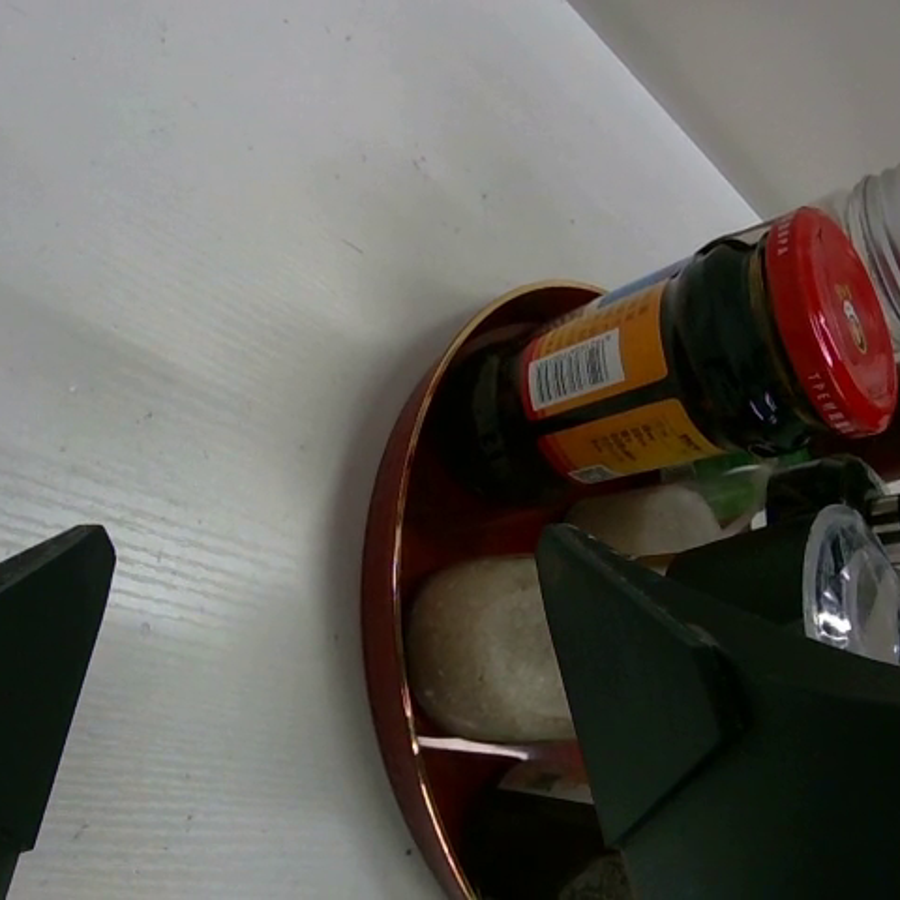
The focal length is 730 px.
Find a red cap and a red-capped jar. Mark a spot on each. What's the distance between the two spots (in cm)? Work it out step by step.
Red cap: pixel (831, 323), depth ≈ 18.9 cm
Red-capped jar: pixel (756, 347), depth ≈ 19.3 cm
Gap across the image ≈ 1.9 cm
Depth gap = 19.3 − 18.9 = 0.4 cm
Total distance = √(gap across the image² + depth gap²) = √(1.9² + 0.4²) = 1.9 cm
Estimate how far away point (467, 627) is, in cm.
23.4
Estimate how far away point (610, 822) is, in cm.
11.0
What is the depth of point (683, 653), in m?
0.084
